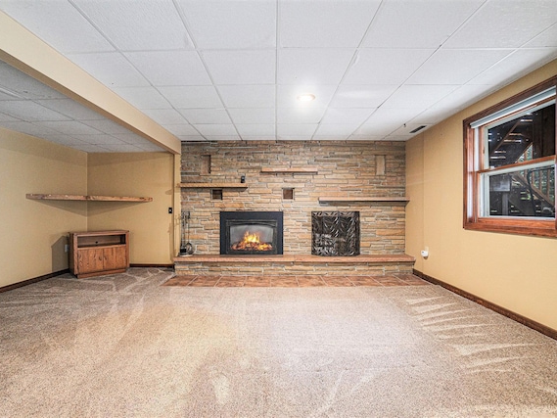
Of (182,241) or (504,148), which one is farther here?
(182,241)

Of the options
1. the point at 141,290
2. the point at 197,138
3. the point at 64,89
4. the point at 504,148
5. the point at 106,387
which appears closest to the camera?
the point at 106,387

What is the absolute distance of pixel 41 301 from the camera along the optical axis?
3.09m

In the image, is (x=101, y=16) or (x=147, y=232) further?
(x=147, y=232)

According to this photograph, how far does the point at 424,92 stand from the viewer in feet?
9.18

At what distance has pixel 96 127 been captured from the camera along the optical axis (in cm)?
359

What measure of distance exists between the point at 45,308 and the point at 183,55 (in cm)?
315

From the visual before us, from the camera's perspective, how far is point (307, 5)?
1602mm

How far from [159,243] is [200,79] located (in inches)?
136

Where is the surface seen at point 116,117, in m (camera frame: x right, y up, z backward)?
(-1.83, 1.03, -2.83)

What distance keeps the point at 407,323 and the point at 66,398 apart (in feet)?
8.91

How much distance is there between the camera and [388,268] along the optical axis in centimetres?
443

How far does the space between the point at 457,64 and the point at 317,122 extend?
1.81 metres

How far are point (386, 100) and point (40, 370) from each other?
397cm

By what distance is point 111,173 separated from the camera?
4.96 meters

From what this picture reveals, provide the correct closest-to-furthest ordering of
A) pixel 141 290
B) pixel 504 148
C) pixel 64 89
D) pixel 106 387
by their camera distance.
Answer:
pixel 106 387, pixel 64 89, pixel 504 148, pixel 141 290

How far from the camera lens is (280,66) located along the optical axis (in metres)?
2.25

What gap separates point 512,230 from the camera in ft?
8.62

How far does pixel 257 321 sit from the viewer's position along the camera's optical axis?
253 centimetres

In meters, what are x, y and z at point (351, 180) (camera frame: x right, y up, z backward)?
(1.38, 0.54, -4.79)

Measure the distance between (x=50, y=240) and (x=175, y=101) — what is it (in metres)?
3.47

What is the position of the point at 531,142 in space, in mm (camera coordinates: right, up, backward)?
(2583, 682, -2629)

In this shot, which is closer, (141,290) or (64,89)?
(64,89)
